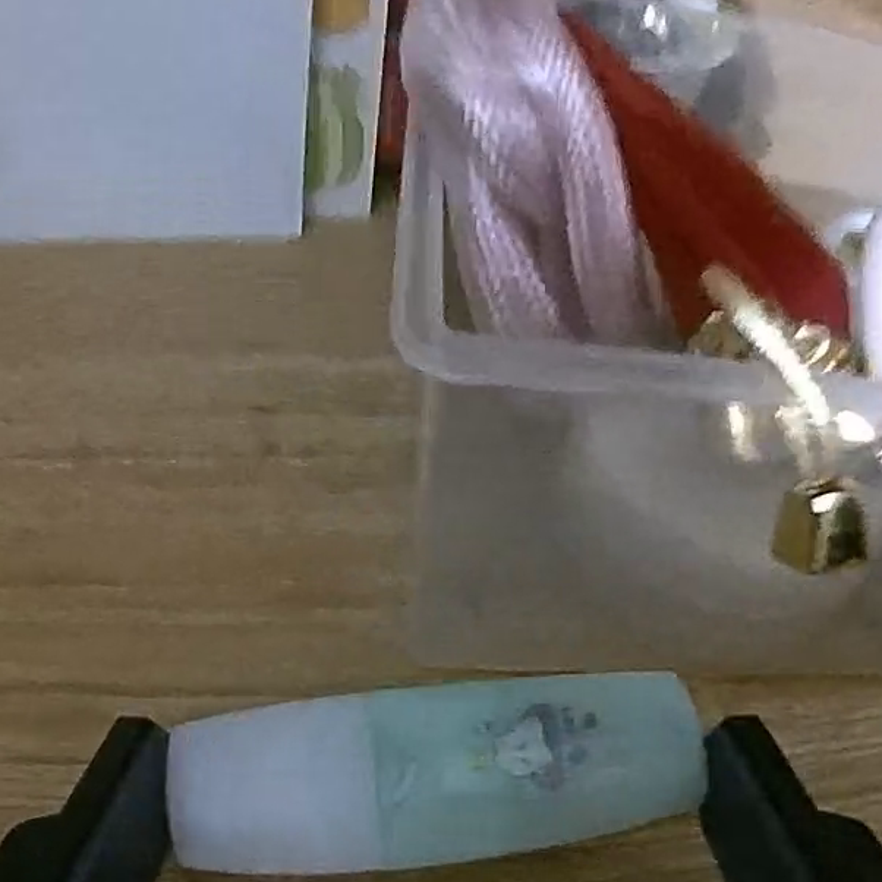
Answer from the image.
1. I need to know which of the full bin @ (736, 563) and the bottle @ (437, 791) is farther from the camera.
the full bin
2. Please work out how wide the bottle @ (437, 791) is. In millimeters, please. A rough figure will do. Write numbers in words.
twenty-three millimetres
